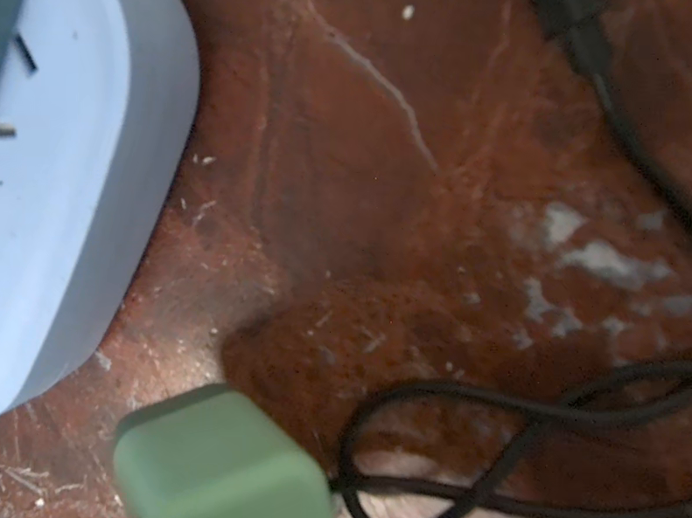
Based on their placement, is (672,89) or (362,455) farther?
(362,455)

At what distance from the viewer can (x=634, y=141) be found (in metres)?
0.100

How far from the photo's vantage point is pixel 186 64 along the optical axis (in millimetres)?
108

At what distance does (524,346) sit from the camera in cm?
11.3

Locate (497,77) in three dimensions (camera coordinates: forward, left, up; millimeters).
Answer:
(106, -24, 29)

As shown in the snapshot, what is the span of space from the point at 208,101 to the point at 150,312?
4.6cm

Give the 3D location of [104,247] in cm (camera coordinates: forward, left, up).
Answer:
(10.4, 4.5, 0.2)

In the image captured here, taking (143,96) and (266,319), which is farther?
(266,319)

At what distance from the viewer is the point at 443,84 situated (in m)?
0.108

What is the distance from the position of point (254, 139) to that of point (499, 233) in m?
0.048

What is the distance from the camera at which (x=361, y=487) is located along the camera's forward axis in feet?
0.398

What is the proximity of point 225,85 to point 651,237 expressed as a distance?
78 mm

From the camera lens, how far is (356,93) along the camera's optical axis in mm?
111

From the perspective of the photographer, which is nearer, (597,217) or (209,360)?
(597,217)

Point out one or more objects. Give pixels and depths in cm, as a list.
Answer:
- green plug [234, 510]: 8.0 cm

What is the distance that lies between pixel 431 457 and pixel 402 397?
13 mm

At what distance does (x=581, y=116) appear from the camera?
0.105 m

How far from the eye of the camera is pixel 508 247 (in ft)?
0.363
